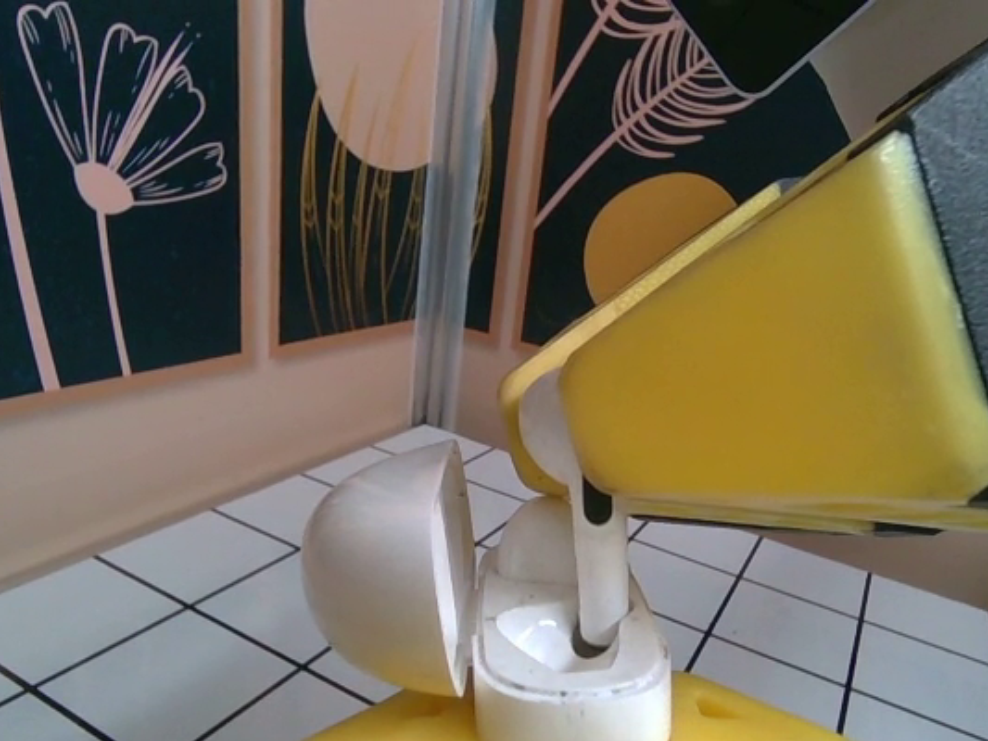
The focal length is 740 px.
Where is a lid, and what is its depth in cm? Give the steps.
Pixel: (390, 538)
Edge pixels: (376, 463), (404, 686)
Span in the image = √((404 − 376)² + (686 − 463)²) = 225 px
Actual span ≈ 2.3 cm
Depth = focal length × actual span ÷ span in the image = 740 × 2.3 ÷ 225 = 7.6 cm
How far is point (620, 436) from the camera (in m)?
0.073
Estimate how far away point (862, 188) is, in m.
0.062
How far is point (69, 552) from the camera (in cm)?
54.9
